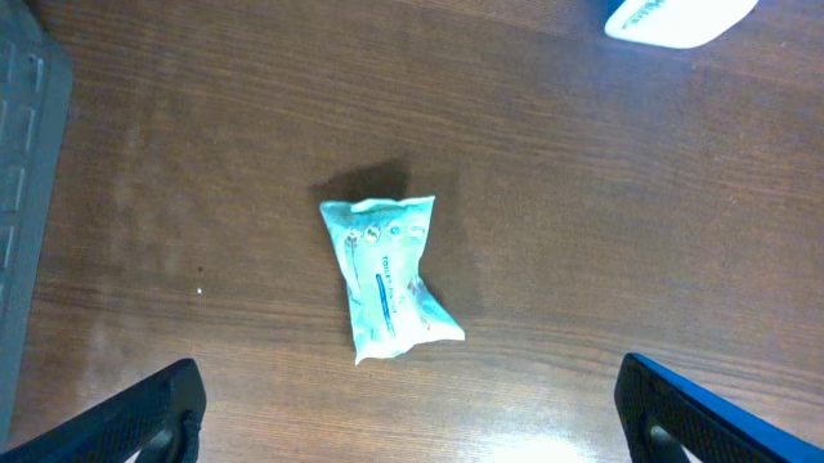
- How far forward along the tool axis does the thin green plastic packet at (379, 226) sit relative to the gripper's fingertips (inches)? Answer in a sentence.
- In the gripper's forward direction, the gap from the tips to the thin green plastic packet at (379, 226) measures 7.6 in.
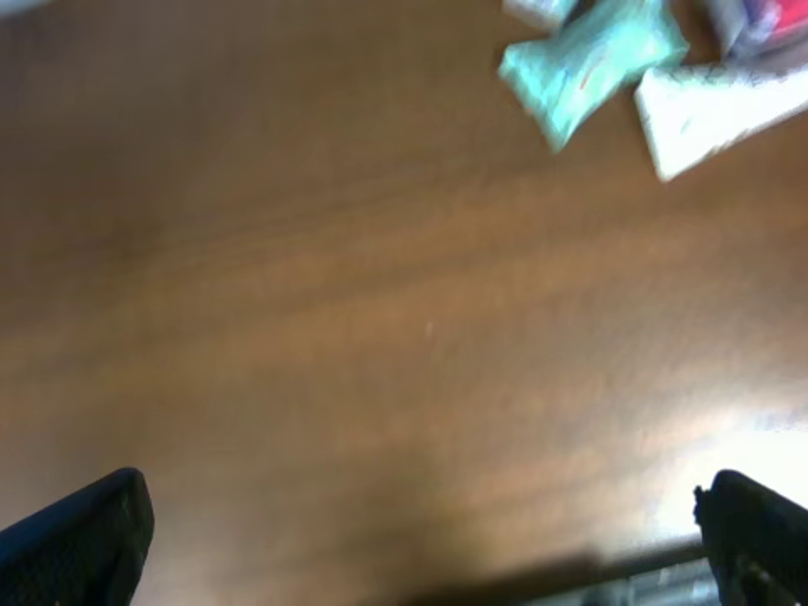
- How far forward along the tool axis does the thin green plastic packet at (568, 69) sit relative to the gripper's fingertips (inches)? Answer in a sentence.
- In the gripper's forward direction, the gap from the tips to the thin green plastic packet at (568, 69) measures 15.2 in.
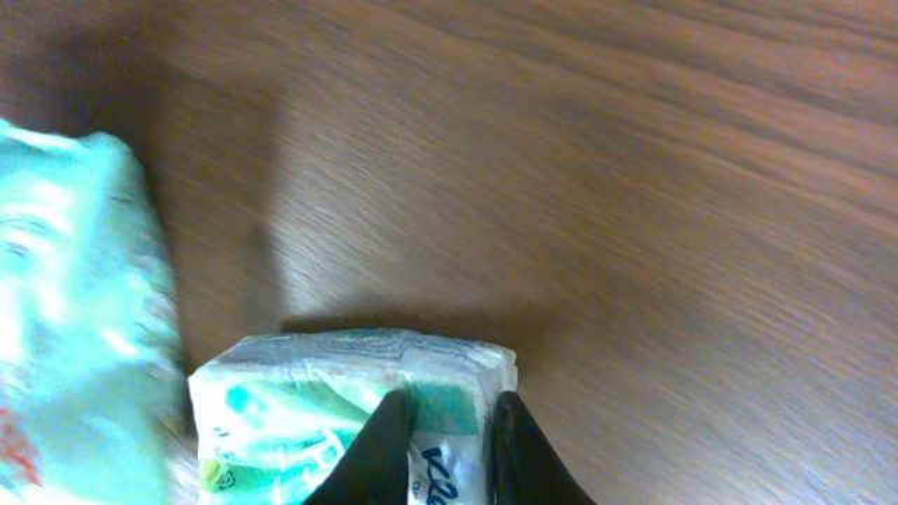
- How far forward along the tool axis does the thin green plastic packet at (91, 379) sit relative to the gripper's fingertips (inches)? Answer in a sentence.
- In the gripper's forward direction, the gap from the tips to the thin green plastic packet at (91, 379) measures 0.9 in.
